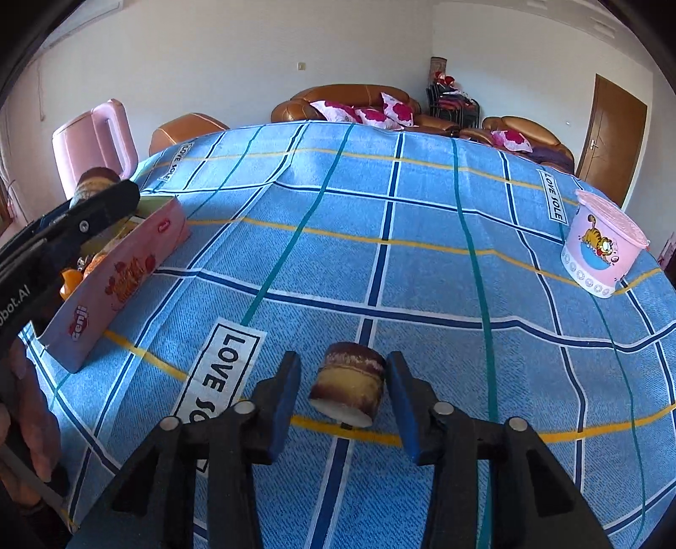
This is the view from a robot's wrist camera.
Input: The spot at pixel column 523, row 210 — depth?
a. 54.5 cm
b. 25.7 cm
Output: b.
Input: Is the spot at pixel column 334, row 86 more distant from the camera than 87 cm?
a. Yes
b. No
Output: a.
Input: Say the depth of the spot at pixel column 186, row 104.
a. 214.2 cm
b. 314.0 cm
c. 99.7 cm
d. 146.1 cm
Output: d.
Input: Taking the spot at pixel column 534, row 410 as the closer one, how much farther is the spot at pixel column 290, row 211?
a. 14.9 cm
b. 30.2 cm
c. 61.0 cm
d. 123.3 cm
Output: a.
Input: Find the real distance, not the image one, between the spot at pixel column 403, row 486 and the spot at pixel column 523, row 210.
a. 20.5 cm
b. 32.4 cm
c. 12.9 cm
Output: b.
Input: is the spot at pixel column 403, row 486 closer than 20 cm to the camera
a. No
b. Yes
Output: b.
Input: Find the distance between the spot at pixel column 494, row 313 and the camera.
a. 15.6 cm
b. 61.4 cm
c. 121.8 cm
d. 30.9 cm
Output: a.
